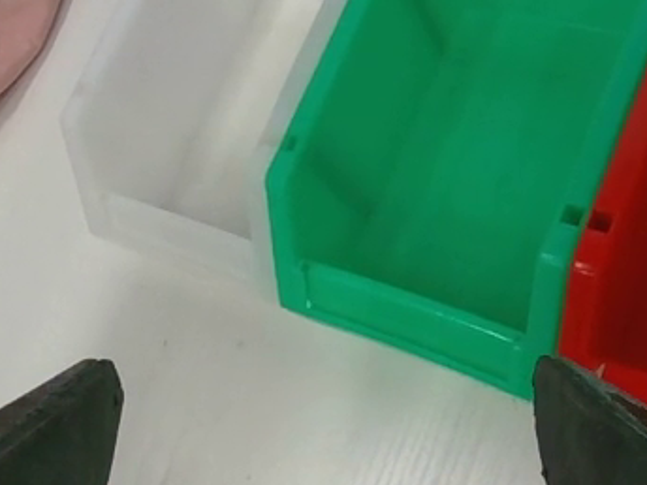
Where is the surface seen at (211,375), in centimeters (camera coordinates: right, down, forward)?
(-5.4, 6.4, 38.8)

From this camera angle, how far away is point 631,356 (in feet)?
1.016

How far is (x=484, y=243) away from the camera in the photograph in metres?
0.353

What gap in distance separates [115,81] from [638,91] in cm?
23.4

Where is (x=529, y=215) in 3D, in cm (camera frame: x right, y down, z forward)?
(8.8, -1.1, 34.9)

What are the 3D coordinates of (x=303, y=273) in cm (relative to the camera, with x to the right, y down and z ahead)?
(-0.8, 1.3, 33.1)

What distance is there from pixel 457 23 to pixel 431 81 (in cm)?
3.0

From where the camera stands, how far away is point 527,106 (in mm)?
366

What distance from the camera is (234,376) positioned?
383mm

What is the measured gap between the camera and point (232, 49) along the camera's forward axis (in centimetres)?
44.5

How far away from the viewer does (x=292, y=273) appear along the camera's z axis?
0.334m

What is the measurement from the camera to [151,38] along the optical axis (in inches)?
15.61

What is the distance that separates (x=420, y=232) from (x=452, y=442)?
0.095m

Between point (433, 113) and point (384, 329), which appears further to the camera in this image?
point (433, 113)

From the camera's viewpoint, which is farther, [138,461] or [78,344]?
[78,344]

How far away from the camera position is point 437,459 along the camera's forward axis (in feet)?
1.082

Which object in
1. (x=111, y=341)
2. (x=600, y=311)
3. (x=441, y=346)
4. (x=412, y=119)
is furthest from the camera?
(x=111, y=341)

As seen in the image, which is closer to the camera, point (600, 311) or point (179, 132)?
point (600, 311)

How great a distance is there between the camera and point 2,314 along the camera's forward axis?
0.459 metres

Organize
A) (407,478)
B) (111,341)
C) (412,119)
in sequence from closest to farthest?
1. (407,478)
2. (412,119)
3. (111,341)

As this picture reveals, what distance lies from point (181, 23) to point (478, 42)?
0.479 ft

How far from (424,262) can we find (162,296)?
140mm

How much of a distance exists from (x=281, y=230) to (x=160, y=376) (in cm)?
12.1
